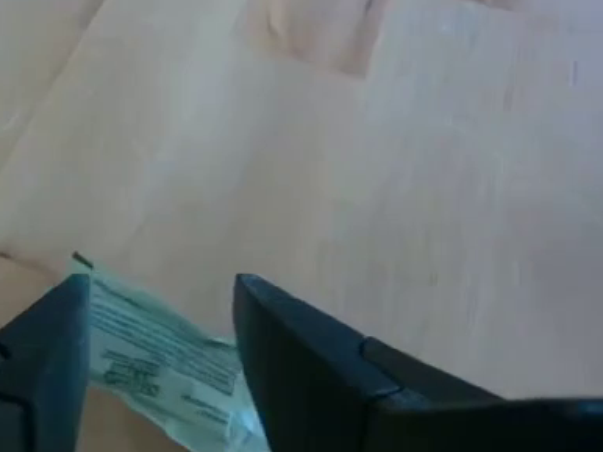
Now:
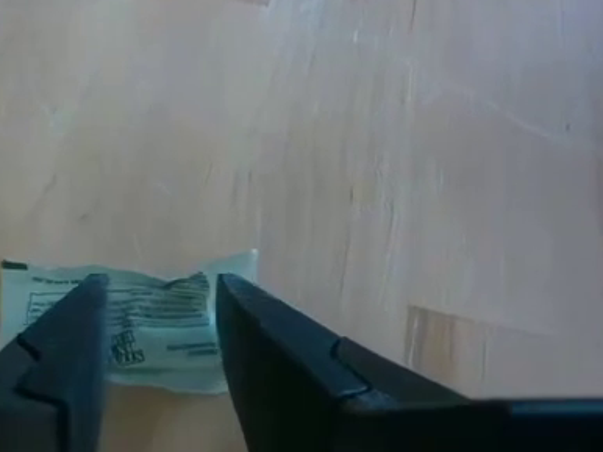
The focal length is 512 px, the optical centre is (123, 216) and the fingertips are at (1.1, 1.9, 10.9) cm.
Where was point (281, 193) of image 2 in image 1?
[362, 264]
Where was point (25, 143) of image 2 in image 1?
[118, 182]
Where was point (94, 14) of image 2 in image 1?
[196, 66]
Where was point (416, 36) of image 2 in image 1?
[507, 125]
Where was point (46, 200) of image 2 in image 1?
[133, 241]
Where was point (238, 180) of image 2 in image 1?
[320, 247]
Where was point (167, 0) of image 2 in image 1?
[268, 62]
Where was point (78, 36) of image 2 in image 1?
[179, 85]
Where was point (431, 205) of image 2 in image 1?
[511, 294]
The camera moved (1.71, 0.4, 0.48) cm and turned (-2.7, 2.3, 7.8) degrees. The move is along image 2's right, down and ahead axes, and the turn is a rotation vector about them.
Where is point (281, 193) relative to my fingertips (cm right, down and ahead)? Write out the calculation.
Match in image 1: (362, 264)
Lens distortion: small
With the camera's turn undone = (362, 264) rotated by (2.7, -2.3, -7.8) degrees = (340, 208)
Shift in x = 340 - 281 = 59 px
Pixels from centre = 340 - 123 = 217 px
Depth = (focal length * move right - pixels from centre * move ahead) / shift = (512 * 1.71 - 217 * 0.48) / 59 = (875.52 - 104.16) / 59 = 771.36 / 59 = 13.1 cm
Right of the camera = (x - centre x) * depth / focal length = (281 - 123) * 13.1 / 512 = 4.0 cm
Down from the camera = (y - centre y) * depth / focal length = (193 - 216) * 13.1 / 512 = -0.6 cm
Offset = (right, down, depth) - fingertips = (4.0, -0.6, 13.1) - (1.1, 1.9, 10.9) = (2.9, -2.5, 2.2) cm
Between the fingers? no
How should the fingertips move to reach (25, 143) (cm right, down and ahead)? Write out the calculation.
Match in image 1: (118, 182)
Lens distortion: small
With the camera's turn undone = (118, 182) rotated by (2.7, -2.3, -7.8) degrees = (91, 160)
Shift in x = 91 - 25 = 66 px
Pixels from centre = 91 - 123 = -32 px
Depth = (focal length * move right - pixels from centre * move ahead) / shift = (512 * 1.71 - (-32) * 0.48) / 66 = (875.52 - (-15.36)) / 66 = 890.88 / 66 = 13.5 cm
Right of the camera = (x - centre x) * depth / focal length = (25 - 123) * 13.5 / 512 = -2.6 cm
Down from the camera = (y - centre y) * depth / focal length = (143 - 216) * 13.5 / 512 = -1.9 cm
Offset = (right, down, depth) - fingertips = (-2.6, -1.9, 13.5) - (1.1, 1.9, 10.9) = (-3.7, -3.8, 2.6) cm
Between the fingers? no
